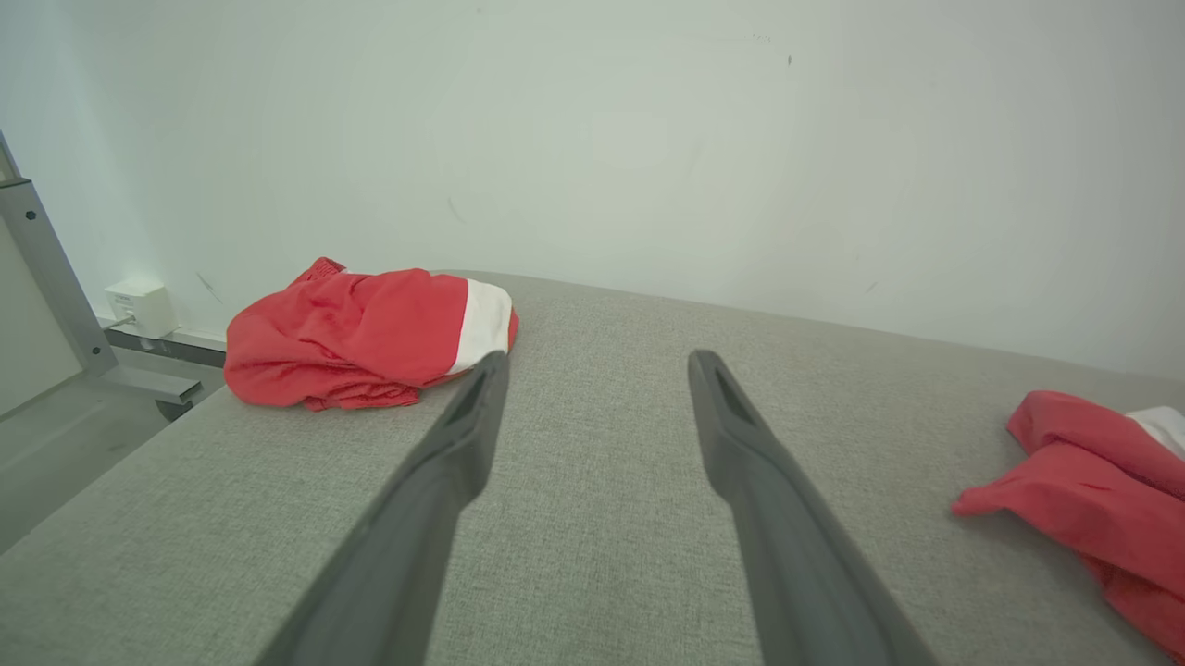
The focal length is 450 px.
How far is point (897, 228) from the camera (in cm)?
55.5
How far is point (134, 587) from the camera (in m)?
0.18
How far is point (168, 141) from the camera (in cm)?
63.5
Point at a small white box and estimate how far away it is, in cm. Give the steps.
Position in the image: (140, 310)
Edges: (116, 317), (170, 300)
Apparent size = √((170 - 116)² + (317 - 300)²) = 57 px
True size ≈ 9.6 cm
Depth = focal length · true size / apparent size = 450 · 9.6 / 57 = 75.8 cm
